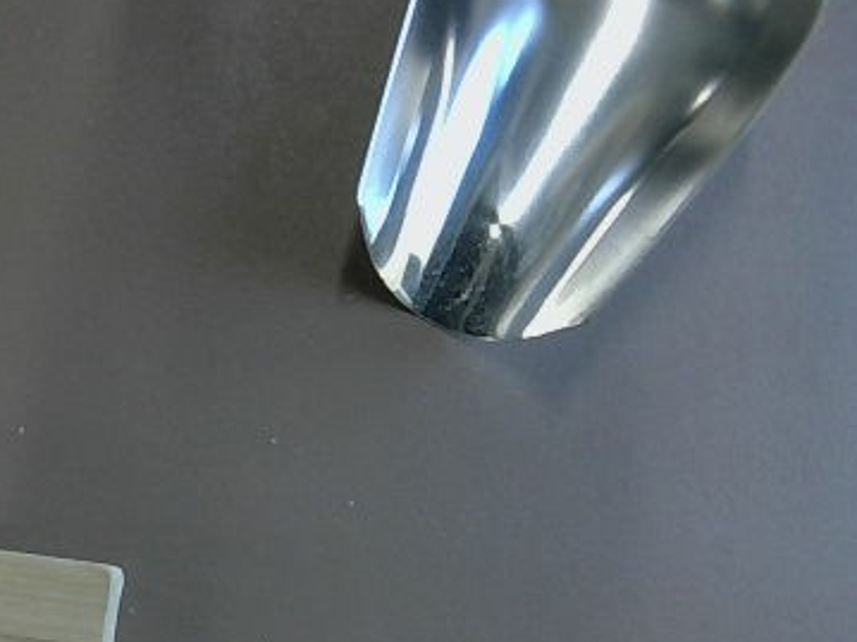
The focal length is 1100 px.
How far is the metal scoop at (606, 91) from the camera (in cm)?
29.0
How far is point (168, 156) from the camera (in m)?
0.305
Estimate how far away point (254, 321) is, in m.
0.301
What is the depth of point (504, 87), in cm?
28.9
